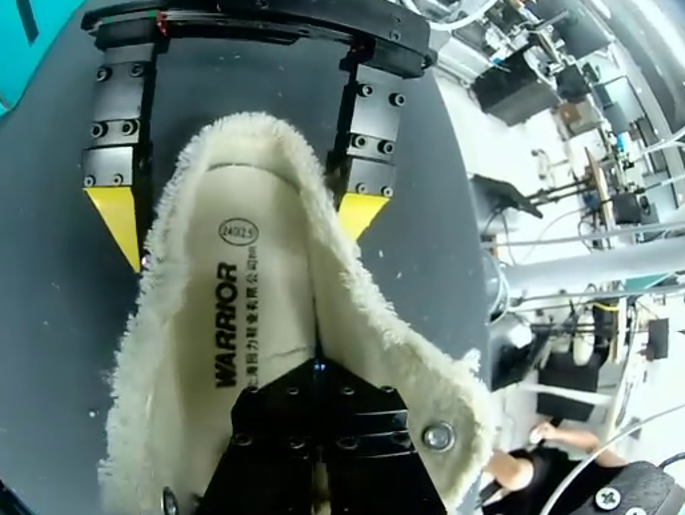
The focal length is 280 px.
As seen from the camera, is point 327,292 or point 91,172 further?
point 327,292

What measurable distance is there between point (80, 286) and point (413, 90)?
293 millimetres

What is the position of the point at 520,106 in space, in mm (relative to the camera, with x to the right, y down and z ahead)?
(1269, -1049, 1470)

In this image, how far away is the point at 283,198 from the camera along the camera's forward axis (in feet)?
0.38

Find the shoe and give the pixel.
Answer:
[165,376]

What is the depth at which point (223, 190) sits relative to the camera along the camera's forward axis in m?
0.10

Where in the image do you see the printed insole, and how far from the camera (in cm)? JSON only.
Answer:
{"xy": [264, 322], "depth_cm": 10.4}

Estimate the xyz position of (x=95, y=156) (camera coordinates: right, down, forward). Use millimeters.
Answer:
(-75, -32, 57)

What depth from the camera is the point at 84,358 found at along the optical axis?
0.281 feet

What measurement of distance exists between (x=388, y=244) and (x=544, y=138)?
125.17 inches

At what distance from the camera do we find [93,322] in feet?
0.30

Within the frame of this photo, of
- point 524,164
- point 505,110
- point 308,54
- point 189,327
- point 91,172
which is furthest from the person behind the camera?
point 524,164

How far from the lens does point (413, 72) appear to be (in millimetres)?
85

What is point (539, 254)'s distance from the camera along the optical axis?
4.197 feet

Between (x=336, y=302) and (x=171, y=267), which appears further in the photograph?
(x=336, y=302)

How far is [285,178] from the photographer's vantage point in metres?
0.11

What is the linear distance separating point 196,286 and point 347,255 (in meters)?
0.06

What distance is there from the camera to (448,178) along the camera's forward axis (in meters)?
0.22

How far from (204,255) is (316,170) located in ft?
0.17
